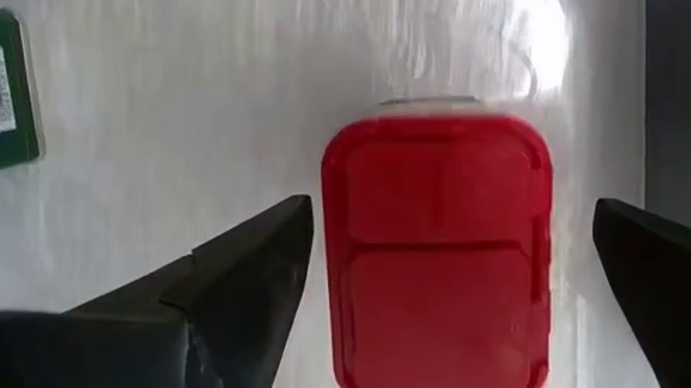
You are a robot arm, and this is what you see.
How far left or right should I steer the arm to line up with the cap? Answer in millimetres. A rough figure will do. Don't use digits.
Left: six millimetres
